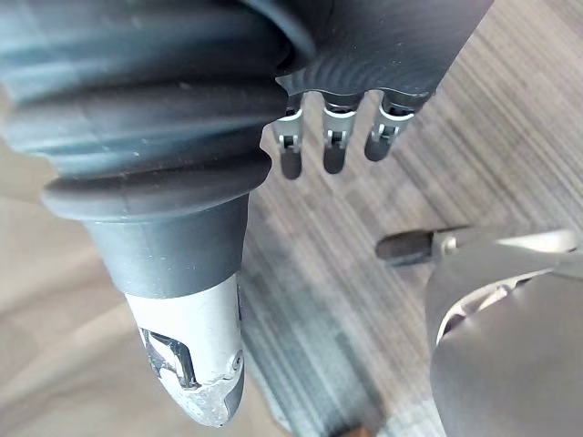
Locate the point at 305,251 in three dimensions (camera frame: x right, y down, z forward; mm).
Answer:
(48, 52, 614)

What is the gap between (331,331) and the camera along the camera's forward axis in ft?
1.930

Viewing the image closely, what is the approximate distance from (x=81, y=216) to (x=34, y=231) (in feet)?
0.945

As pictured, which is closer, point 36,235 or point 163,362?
point 163,362

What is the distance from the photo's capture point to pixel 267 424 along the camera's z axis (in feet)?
1.150

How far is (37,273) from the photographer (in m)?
0.233

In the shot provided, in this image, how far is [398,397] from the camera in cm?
54.2

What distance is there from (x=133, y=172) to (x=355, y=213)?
1.859 feet

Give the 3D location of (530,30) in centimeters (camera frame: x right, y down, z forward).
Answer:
(46.1, -37.0, 50.0)

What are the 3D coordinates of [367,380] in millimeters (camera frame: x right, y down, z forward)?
(171, 310, 562)

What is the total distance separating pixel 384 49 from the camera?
78mm

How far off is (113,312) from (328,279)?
0.428 m

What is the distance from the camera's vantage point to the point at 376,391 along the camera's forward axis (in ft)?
1.821

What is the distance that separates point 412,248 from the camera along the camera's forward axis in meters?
0.545

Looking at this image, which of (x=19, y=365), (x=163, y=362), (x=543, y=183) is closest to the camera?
(x=163, y=362)

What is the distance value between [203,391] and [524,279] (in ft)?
0.731

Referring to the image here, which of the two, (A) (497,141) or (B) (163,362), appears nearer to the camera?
(B) (163,362)

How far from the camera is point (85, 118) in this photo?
0.132 feet

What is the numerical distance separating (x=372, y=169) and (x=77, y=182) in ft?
1.925

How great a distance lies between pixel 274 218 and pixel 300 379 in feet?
1.185

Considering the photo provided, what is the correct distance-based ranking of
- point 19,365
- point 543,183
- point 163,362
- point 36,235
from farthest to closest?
point 543,183 > point 36,235 > point 19,365 > point 163,362

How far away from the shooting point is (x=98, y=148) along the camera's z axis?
43 mm

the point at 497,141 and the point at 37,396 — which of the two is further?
the point at 497,141
